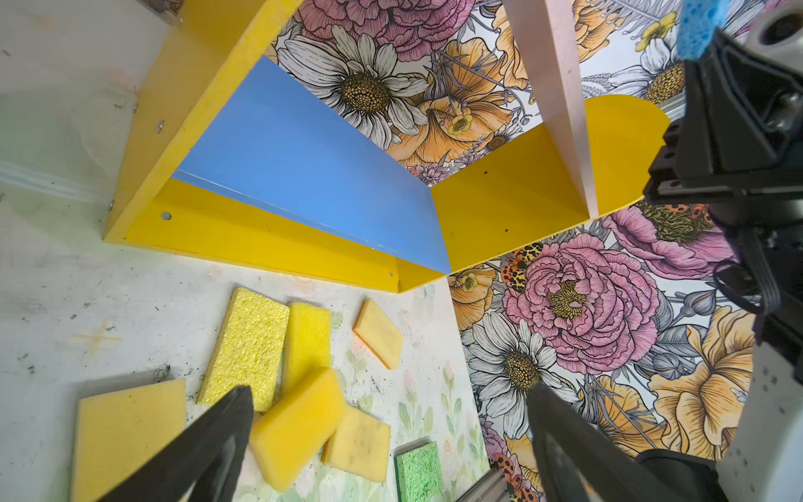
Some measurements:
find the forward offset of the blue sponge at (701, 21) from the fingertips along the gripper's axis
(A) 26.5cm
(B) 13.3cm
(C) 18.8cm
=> B
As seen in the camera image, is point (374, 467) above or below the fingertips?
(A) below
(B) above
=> A
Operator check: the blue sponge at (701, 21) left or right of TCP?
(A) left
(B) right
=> B
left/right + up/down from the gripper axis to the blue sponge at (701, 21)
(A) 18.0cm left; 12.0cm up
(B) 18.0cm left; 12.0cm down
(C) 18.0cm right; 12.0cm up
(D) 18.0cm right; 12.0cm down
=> C
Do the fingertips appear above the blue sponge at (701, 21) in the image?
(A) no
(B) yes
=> A
